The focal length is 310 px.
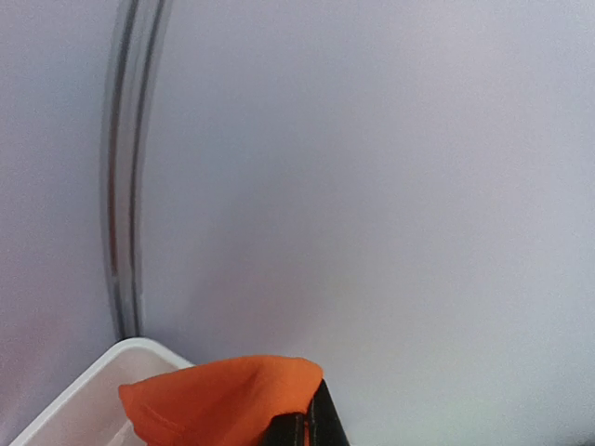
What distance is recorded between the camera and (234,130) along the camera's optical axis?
8.91 inches

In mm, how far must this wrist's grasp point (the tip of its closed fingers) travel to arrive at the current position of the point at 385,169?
169

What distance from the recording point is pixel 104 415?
259mm

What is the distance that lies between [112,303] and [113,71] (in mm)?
265

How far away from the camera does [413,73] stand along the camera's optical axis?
0.183m

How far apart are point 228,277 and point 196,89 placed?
0.568 ft

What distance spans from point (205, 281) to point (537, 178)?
31.4 cm

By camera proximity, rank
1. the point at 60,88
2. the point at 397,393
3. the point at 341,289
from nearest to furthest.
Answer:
the point at 60,88
the point at 341,289
the point at 397,393

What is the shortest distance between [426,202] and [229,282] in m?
0.195

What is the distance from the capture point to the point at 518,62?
0.160m

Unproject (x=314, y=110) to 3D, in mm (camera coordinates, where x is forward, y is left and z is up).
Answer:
(209, -8, 83)

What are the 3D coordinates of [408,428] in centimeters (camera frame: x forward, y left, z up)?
(37.2, -15.2, -28.7)

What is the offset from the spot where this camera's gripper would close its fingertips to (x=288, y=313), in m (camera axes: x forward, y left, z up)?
(0.209, 0.016, -0.030)

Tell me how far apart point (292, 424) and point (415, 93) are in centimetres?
20.1

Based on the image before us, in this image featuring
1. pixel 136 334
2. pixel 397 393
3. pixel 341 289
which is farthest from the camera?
pixel 136 334

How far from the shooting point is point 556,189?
193 mm

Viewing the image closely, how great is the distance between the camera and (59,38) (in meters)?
0.130

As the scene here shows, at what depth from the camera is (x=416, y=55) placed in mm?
177

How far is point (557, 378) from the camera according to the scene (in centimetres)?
28.6

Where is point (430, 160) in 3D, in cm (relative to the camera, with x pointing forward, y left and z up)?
(20.8, -9.1, 4.9)

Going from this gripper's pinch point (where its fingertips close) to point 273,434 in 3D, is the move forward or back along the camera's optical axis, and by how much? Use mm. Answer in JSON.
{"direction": "back", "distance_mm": 31}

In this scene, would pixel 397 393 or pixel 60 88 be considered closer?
pixel 60 88

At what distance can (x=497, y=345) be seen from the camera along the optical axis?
274 millimetres

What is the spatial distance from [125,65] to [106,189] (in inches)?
4.54

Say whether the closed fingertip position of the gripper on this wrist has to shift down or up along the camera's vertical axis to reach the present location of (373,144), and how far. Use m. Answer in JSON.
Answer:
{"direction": "up", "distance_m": 0.113}

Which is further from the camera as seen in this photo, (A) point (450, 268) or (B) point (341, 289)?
(B) point (341, 289)

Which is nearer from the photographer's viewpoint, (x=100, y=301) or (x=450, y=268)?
(x=450, y=268)
